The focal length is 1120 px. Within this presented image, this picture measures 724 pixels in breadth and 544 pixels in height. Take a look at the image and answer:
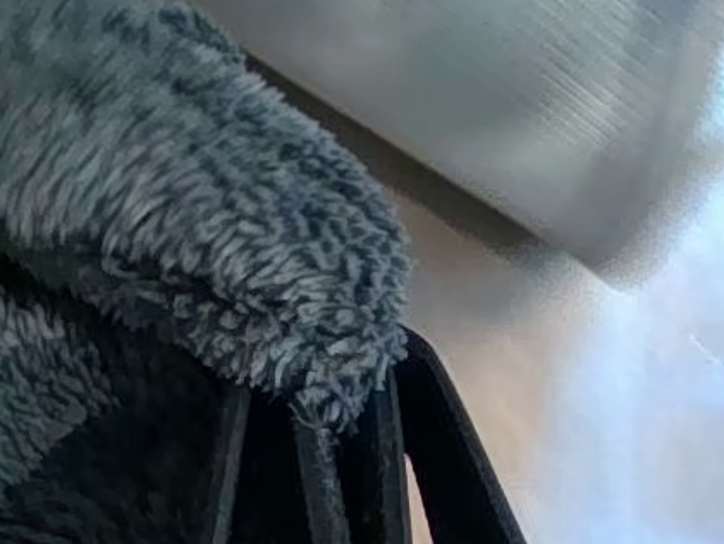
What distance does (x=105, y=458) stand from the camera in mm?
142

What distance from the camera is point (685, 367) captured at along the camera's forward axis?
2.510ft

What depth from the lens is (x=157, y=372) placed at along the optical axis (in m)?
0.139

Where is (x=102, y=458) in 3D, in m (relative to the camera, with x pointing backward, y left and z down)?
(-0.142, 0.034, 0.024)

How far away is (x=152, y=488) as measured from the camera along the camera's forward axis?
0.457ft

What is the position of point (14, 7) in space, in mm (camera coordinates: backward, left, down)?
(-134, 41, -31)

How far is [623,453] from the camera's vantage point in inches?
27.85

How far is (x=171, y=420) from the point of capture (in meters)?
0.139

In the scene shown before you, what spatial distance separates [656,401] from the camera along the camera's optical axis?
74.0 centimetres

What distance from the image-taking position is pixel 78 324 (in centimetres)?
14.1

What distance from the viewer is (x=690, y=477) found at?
31.47 inches
